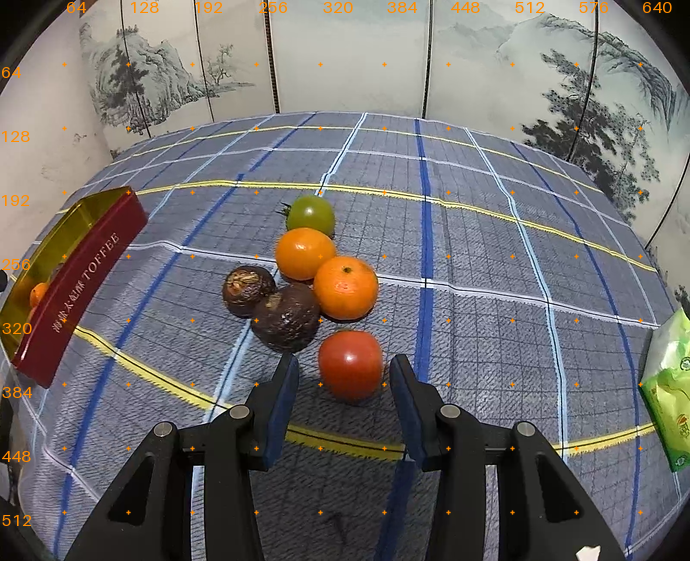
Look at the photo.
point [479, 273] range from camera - 18.2cm
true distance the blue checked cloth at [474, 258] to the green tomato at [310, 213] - 13.1cm
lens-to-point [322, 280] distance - 14.8cm
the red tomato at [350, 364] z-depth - 11.6cm
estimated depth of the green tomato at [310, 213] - 18.0cm
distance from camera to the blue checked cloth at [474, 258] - 19.1cm
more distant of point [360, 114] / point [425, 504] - point [360, 114]
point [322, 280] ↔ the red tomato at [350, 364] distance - 5.3cm
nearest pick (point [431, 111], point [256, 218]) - point [256, 218]
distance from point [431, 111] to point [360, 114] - 38.4cm
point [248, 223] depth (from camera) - 22.5cm
